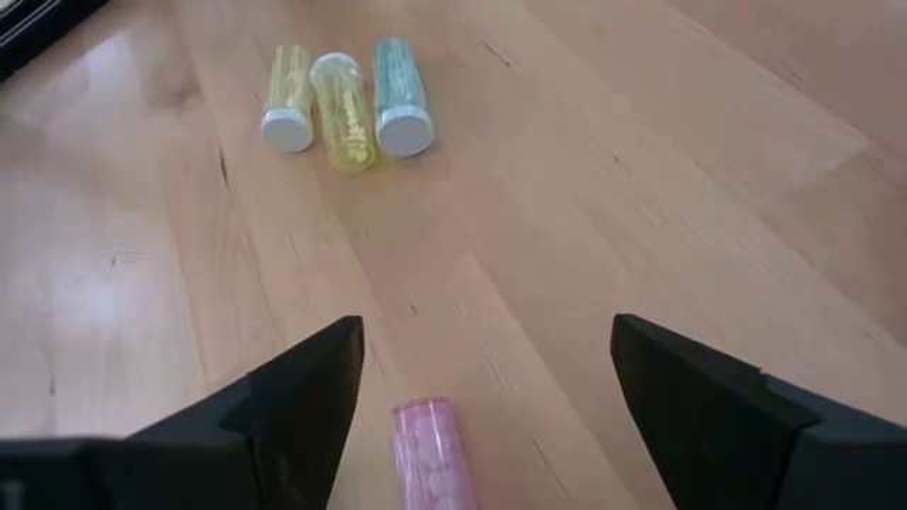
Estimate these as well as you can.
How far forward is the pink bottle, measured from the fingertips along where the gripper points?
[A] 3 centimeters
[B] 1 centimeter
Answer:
A
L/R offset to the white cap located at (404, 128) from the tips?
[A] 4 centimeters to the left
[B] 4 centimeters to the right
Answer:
A
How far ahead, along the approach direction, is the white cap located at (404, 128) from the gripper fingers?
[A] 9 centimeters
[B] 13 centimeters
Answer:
B
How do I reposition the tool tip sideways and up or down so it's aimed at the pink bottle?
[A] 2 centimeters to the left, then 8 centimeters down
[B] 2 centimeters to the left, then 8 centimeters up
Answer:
A
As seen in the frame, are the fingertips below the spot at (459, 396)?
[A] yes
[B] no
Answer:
B
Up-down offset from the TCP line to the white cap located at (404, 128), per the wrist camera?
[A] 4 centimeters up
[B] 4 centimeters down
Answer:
A
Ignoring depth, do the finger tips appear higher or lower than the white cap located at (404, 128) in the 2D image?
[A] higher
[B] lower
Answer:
B
